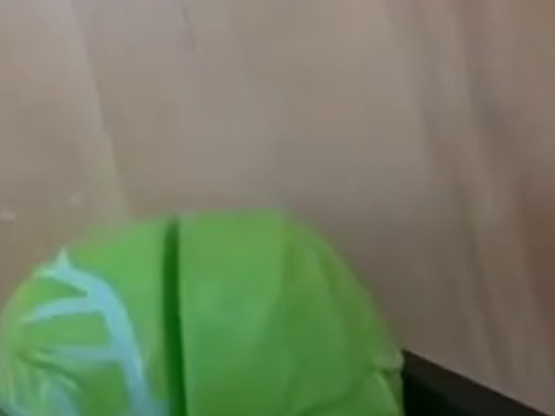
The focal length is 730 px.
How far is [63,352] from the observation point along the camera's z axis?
0.255 feet

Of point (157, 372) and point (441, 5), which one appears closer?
point (157, 372)

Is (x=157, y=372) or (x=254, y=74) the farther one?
(x=254, y=74)

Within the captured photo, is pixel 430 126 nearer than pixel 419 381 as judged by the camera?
No

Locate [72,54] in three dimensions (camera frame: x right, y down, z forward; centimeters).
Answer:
(-3.1, -2.3, 10.8)

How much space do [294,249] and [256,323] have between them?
13mm

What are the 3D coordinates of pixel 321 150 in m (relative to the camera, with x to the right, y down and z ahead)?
(0.006, -0.009, 0.121)

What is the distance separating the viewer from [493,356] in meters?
0.131

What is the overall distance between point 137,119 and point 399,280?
1.99 inches

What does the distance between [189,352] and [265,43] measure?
2.28 inches

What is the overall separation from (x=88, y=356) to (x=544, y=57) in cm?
9.3

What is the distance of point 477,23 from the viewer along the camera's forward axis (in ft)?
0.421

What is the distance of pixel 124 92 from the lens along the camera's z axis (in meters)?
0.111

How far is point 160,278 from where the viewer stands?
0.269 feet

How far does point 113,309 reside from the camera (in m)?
0.079

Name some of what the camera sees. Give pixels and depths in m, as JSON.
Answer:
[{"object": "green cabbage-like ball", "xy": [191, 410], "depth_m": 0.077}]

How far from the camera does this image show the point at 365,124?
0.403ft

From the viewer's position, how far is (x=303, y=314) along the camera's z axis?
8.3 cm
